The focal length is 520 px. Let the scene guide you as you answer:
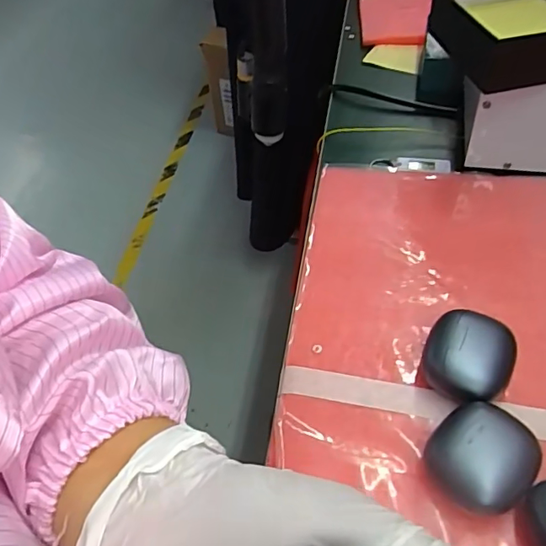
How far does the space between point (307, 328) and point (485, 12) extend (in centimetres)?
30.5

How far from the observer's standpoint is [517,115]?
1.326ft

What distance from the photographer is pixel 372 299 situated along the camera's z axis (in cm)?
36.4

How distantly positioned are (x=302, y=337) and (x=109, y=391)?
6.54 inches

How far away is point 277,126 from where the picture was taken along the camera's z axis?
0.535 m

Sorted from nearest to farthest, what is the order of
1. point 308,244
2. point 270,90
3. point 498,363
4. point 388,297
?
1. point 498,363
2. point 388,297
3. point 308,244
4. point 270,90

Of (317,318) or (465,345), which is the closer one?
(465,345)

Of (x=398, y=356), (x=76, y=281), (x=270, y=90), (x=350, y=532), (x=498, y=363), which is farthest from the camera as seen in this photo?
(x=270, y=90)

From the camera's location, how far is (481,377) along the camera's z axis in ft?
0.978

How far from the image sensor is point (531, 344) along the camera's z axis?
32.7 centimetres

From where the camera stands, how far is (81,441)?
19.6 centimetres

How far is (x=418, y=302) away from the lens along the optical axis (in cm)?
36.0

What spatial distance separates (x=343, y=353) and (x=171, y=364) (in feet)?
0.446

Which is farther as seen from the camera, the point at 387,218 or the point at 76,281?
the point at 387,218

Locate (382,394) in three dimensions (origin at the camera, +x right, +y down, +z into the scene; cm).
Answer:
(6.7, 7.5, 31.8)

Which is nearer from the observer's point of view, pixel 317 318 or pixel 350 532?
pixel 350 532

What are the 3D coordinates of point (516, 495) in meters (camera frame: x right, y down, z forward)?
(0.123, 0.112, 0.260)

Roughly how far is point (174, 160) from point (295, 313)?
1.573m

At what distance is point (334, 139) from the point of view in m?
0.510

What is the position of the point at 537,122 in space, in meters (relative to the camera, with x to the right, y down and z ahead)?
(0.208, -0.118, 0.405)

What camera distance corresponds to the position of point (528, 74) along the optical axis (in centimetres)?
36.6

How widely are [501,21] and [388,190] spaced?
0.166 metres

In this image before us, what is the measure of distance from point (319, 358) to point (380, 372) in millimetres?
40
